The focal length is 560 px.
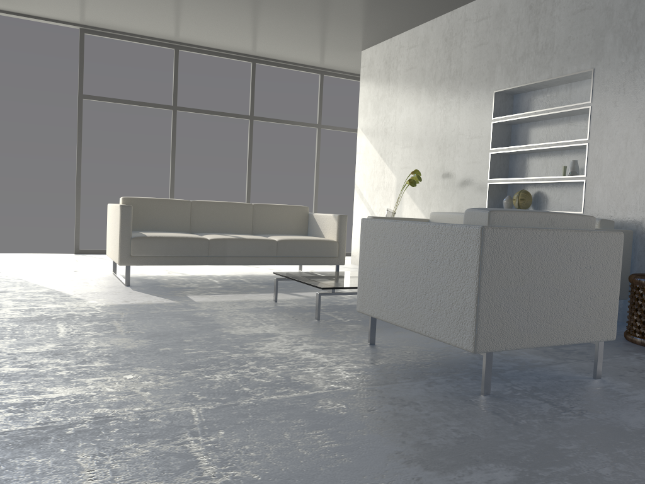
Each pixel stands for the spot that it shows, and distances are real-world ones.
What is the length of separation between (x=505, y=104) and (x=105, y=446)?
4221 millimetres

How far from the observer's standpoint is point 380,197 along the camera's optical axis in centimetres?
613

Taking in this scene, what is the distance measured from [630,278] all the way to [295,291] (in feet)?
7.31

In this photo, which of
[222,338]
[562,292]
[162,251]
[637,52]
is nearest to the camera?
[562,292]

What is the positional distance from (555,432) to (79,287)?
3290mm

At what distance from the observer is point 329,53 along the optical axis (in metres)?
6.71

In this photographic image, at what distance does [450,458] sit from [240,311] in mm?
2063

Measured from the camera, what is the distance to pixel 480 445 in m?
1.53

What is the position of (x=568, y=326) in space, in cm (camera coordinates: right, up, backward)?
(93, -32, -211)

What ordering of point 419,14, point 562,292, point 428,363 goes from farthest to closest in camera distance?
point 419,14 → point 428,363 → point 562,292

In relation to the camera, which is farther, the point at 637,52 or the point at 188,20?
the point at 188,20

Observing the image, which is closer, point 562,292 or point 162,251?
point 562,292

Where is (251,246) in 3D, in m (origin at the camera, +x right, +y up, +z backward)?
(-0.57, -0.03, -4.46)

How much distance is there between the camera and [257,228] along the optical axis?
5120mm

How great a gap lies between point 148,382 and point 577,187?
11.3ft

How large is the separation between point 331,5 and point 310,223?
79.2 inches

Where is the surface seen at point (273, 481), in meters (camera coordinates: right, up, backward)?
(-0.11, -0.54, -1.27)

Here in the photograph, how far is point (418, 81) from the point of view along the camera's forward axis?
5.55 metres

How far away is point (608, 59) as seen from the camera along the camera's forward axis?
3704 millimetres

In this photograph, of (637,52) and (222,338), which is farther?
(637,52)

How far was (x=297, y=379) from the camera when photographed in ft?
6.69

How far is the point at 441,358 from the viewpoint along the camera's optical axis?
245 cm

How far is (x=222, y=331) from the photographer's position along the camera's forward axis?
9.03 feet
